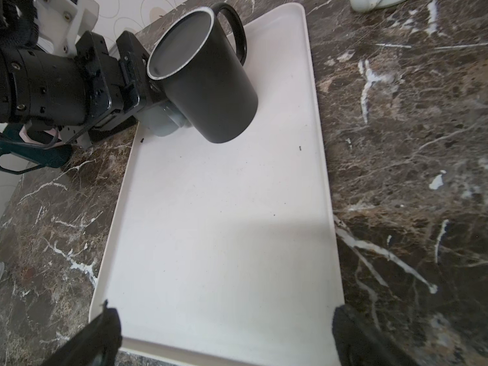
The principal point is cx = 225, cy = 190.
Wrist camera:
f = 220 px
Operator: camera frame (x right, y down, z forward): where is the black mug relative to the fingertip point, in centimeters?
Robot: (-1.6, -14.6, 10.5)
